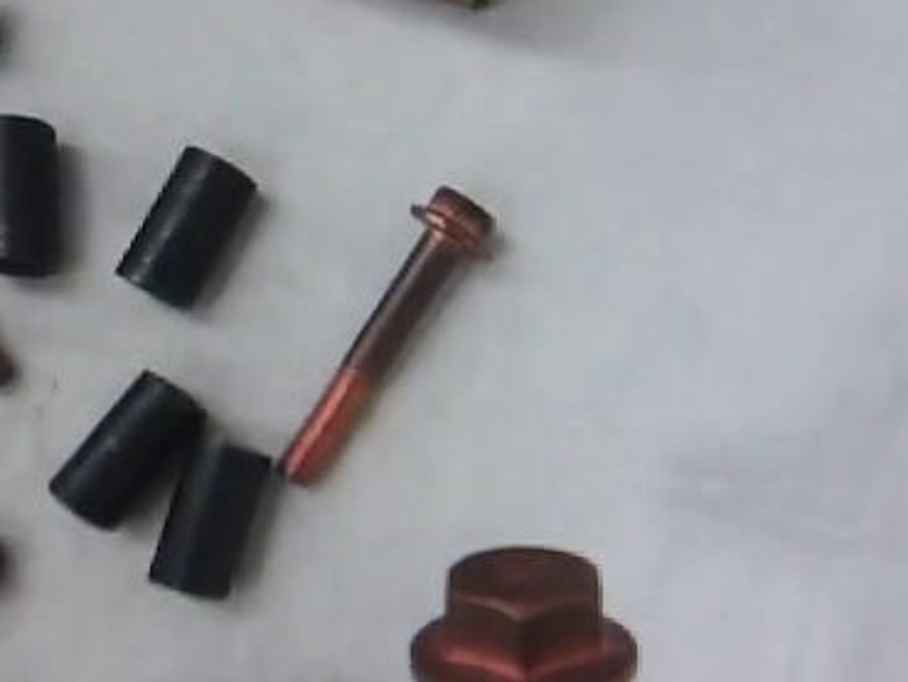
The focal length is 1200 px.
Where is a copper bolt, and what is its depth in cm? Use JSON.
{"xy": [458, 227], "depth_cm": 24.7}
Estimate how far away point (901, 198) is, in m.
0.25
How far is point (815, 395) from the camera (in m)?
0.25
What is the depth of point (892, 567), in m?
0.24
